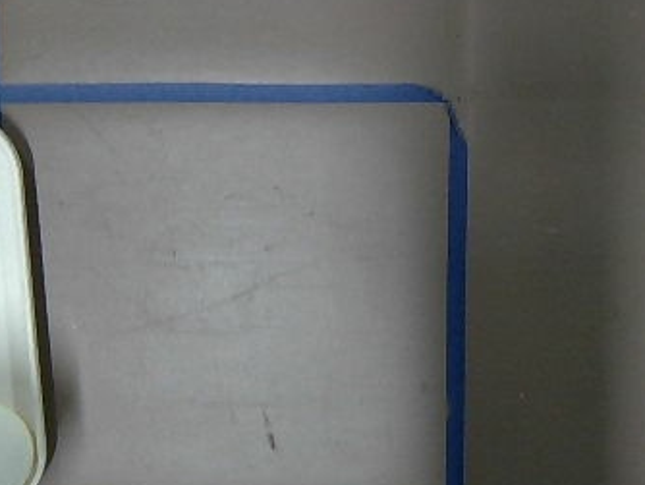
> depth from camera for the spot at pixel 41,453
51.1 cm
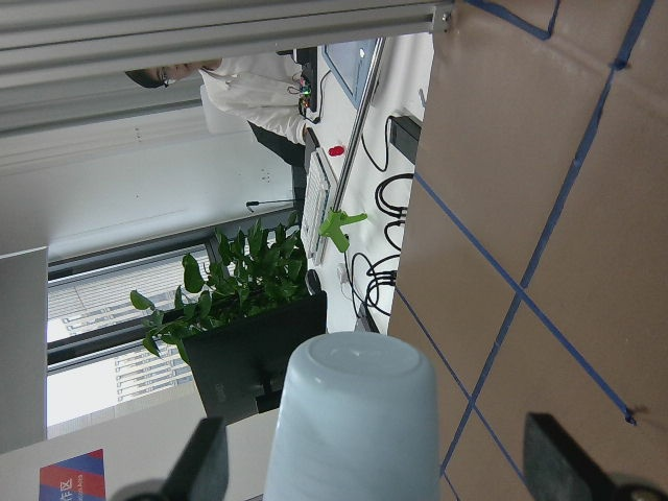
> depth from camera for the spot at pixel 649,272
37.5 cm
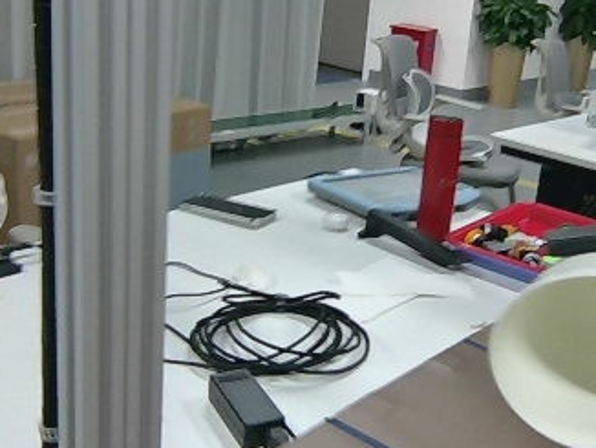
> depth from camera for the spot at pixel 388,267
135.4 cm
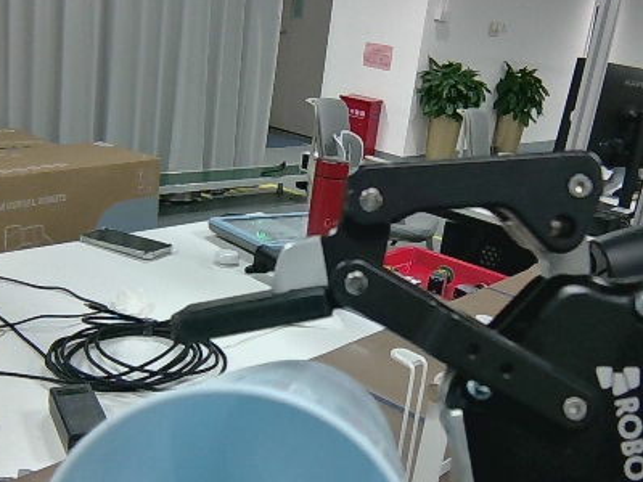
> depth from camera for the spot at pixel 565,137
208.0 cm
